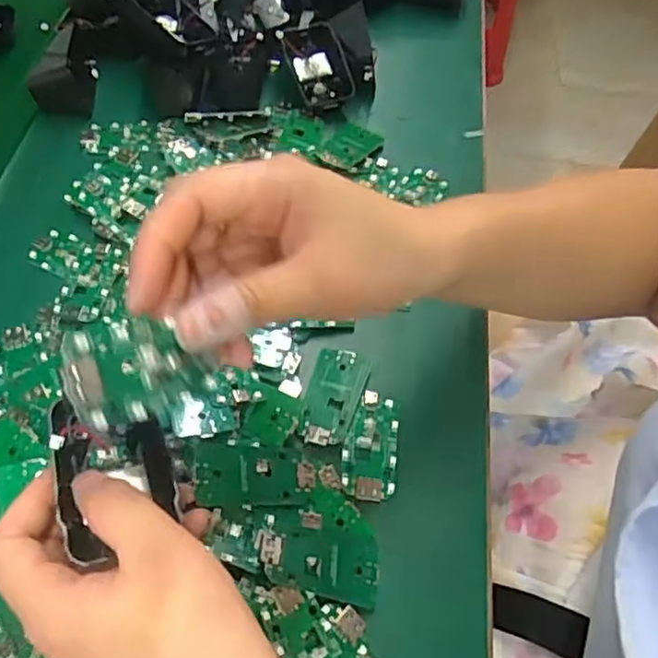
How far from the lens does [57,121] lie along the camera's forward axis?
0.48 meters

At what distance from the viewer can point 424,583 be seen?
0.33 metres

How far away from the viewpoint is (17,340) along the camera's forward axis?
371 mm

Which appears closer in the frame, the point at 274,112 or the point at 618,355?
the point at 274,112

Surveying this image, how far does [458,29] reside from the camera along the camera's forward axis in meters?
0.60

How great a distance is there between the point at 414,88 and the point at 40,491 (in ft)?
1.44

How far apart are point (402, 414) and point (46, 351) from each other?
0.21 meters

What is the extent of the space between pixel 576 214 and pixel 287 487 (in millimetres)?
202

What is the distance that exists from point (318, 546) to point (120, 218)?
0.822 ft

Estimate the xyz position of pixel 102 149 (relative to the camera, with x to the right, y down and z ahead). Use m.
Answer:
(-0.171, -0.134, 0.467)

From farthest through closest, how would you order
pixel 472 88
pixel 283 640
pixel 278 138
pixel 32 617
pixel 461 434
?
1. pixel 472 88
2. pixel 278 138
3. pixel 461 434
4. pixel 283 640
5. pixel 32 617

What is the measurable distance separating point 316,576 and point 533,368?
0.30m

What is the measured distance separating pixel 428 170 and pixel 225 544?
1.017ft

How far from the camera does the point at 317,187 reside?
0.780 ft

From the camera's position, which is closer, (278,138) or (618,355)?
(278,138)

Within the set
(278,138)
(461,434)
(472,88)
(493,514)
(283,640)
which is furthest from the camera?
(472,88)

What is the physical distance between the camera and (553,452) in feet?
1.35

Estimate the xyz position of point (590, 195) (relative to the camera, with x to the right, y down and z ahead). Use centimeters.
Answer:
(13.4, -6.9, 35.1)

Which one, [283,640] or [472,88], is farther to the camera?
[472,88]

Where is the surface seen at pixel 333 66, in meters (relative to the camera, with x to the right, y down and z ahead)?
(0.001, -0.210, 0.520)

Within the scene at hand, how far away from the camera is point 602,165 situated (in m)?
1.84

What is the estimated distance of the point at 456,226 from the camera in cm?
27.1

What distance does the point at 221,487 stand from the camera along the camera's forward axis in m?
0.32
